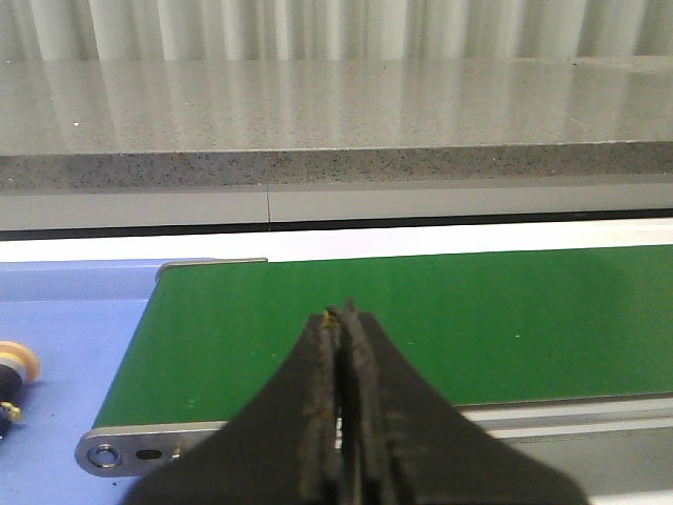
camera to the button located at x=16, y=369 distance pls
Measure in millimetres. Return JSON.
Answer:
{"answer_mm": 339}
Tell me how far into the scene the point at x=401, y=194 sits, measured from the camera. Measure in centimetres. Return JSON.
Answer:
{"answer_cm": 55.7}
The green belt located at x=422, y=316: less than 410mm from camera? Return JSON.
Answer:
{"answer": true}
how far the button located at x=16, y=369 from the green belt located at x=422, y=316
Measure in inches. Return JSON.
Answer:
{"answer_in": 10.4}
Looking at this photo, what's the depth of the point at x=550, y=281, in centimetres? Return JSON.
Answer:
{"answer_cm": 36.0}
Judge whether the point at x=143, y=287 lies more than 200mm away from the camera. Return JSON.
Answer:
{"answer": true}
